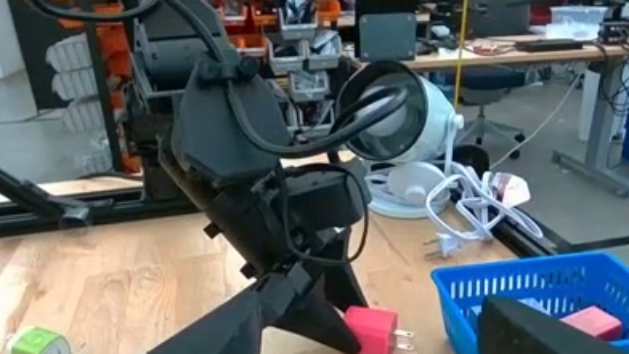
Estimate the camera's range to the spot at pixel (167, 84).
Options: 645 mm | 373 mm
373 mm
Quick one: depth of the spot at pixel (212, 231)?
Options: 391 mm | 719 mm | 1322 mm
391 mm
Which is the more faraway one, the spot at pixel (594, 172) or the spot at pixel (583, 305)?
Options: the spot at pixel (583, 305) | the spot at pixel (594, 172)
the spot at pixel (594, 172)
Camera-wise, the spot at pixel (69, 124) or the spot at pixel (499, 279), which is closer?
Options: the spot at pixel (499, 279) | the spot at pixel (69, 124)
the spot at pixel (499, 279)
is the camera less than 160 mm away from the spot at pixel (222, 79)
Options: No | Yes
No
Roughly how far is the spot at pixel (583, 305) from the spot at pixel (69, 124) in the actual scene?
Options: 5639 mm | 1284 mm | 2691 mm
2691 mm
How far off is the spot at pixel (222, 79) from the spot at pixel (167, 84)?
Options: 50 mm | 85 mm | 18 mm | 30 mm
85 mm
